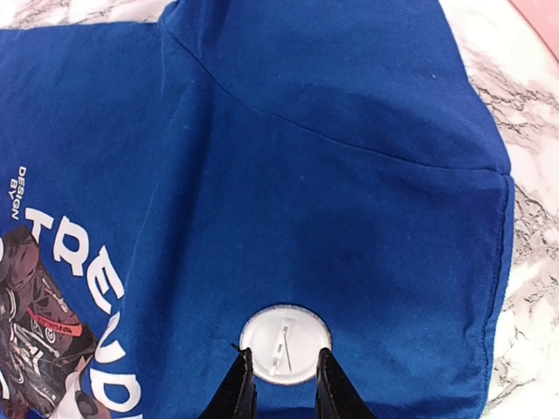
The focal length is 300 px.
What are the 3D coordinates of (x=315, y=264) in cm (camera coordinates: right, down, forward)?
(1.5, 2.5, 13.0)

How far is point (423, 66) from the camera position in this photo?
5.05 inches

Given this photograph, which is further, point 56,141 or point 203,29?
point 56,141

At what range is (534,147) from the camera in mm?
128

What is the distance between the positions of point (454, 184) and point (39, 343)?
265 millimetres

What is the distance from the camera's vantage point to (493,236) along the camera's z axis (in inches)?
4.59

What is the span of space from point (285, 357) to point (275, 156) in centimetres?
9.4

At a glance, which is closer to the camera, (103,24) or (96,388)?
(96,388)

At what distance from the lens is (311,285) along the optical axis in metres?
0.130

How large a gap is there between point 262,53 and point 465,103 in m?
0.104

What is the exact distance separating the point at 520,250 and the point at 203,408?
0.195 metres

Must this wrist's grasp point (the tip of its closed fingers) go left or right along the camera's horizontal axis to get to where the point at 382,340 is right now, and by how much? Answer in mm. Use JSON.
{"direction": "right", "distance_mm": 47}

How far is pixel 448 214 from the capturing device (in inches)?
4.93

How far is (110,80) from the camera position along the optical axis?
14.0 cm

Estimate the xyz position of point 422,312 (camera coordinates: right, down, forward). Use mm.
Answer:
(68, 50, 126)

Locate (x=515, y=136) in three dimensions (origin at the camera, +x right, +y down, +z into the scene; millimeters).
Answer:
(133, -41, 129)

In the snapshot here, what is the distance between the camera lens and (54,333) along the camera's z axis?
0.459 feet

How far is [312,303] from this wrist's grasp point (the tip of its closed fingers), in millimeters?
40

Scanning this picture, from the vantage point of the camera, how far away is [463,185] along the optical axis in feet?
0.395

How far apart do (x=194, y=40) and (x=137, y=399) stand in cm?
17.9

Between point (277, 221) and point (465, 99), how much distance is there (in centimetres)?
11.3

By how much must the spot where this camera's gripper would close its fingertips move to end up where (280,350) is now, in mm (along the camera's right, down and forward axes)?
(-1, 14, 36)

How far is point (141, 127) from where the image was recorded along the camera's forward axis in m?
0.137

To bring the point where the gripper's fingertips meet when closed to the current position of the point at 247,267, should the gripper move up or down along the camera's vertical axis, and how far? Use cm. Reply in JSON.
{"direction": "up", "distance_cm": 2.6}
